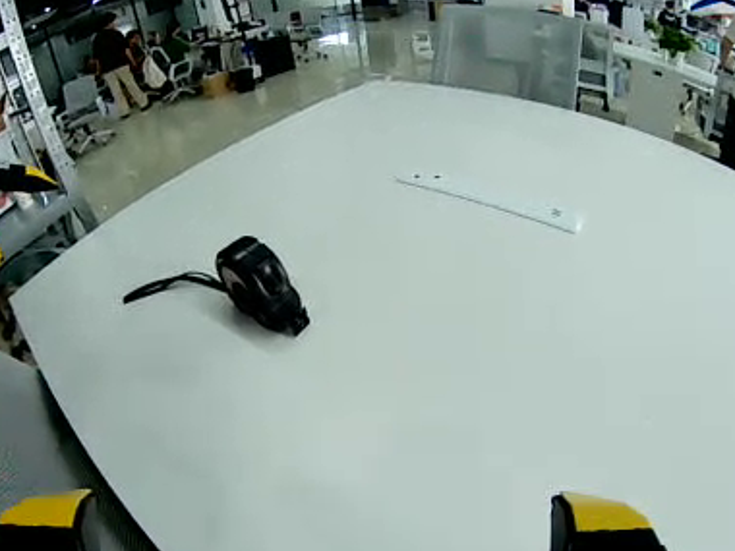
Between the tape measure at (x=262, y=283) and the spot at (x=45, y=408), how far is it?
Answer:
309mm
Estimate the camera's range to the spot at (x=45, y=408).
Answer:
352mm
What is the Euclidean distance between the spot at (x=84, y=405) and the spot at (x=111, y=8)?
Answer:
6947mm
